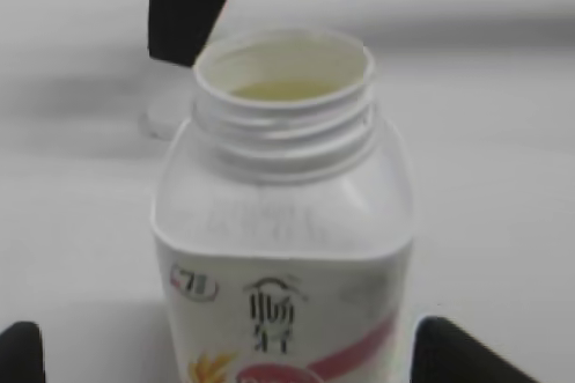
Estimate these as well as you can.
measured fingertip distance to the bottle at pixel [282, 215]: 3.5 cm
